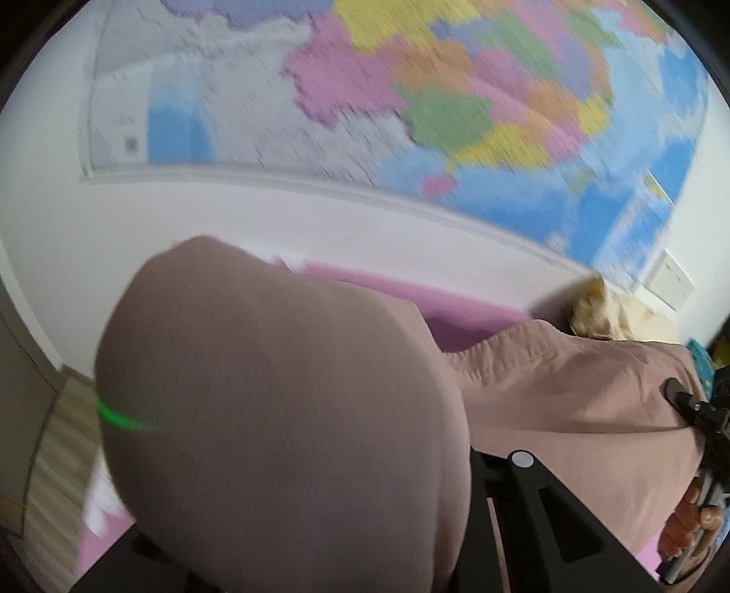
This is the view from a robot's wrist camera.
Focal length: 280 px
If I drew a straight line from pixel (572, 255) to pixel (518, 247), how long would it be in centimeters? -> 9.8
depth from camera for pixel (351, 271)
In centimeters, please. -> 34.2
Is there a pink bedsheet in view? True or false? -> true
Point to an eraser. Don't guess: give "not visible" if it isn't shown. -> not visible
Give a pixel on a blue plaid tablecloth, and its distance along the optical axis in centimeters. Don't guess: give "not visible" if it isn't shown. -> not visible
